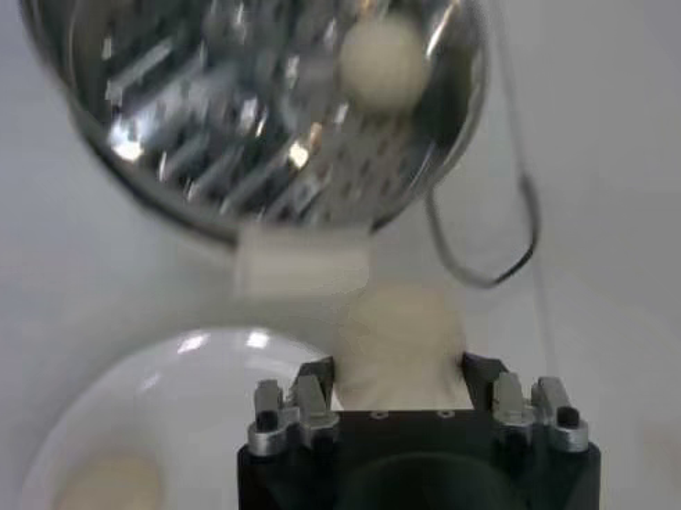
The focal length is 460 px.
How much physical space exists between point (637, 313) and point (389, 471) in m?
0.599

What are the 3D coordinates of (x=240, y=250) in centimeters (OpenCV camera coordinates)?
(-6.1, -0.3, 28.8)

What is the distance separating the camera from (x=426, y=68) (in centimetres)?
36.3

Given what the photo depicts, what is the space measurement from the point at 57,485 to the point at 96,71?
32.9 centimetres

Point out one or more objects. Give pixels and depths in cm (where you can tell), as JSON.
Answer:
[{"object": "cable", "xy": [530, 243]}, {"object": "steamer", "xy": [212, 126], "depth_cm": 34.7}]

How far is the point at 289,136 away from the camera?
36.0cm

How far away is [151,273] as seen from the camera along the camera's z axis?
0.455 metres

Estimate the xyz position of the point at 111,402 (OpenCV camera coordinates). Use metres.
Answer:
(-0.197, 0.128, 0.410)

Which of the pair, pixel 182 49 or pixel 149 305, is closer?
pixel 182 49

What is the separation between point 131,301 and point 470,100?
1.151 feet

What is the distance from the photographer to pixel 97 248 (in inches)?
17.64

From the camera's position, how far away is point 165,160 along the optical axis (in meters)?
0.334

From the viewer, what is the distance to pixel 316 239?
29.5cm

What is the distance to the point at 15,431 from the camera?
15.95 inches

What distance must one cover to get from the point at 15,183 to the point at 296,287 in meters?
0.319

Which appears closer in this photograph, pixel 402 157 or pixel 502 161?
pixel 402 157

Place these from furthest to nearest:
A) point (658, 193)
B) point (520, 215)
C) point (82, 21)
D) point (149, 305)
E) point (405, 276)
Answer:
point (658, 193) > point (520, 215) > point (405, 276) > point (149, 305) > point (82, 21)

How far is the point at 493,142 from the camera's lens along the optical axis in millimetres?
583
